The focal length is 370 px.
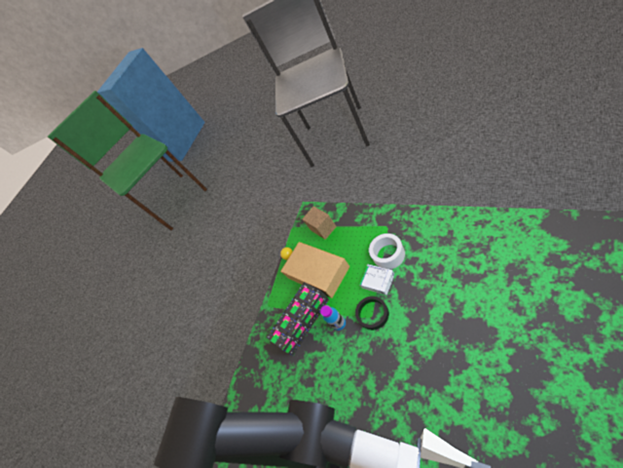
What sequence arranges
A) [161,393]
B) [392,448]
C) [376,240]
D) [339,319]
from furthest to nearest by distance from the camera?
[161,393] → [376,240] → [339,319] → [392,448]

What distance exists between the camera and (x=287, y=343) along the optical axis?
3.514 feet

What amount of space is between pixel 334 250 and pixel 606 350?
2.457 feet

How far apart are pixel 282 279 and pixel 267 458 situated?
0.697 m

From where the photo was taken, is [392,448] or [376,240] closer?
[392,448]

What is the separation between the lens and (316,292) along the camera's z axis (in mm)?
1116

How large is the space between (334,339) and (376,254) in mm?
290

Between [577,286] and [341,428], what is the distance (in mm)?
714

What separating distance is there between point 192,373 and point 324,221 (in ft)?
4.140

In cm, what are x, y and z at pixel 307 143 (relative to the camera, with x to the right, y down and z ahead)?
(-3.1, -62.7, 258.6)

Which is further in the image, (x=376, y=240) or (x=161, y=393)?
(x=161, y=393)

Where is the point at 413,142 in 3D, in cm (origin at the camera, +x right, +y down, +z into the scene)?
(59.9, -53.6, 218.6)

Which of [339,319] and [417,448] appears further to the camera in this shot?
[339,319]

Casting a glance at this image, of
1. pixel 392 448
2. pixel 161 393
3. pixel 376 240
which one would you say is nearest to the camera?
pixel 392 448

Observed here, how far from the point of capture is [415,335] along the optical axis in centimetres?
99.9

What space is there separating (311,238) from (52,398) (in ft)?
7.009

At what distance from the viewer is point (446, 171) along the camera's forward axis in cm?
198.4

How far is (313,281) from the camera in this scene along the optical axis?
45.54 inches

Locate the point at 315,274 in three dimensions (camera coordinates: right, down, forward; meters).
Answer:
(0.014, 0.127, 1.167)

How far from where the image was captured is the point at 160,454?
0.462m

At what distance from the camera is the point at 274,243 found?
87.52 inches

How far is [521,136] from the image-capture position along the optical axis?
1904 mm

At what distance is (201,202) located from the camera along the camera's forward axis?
2737mm
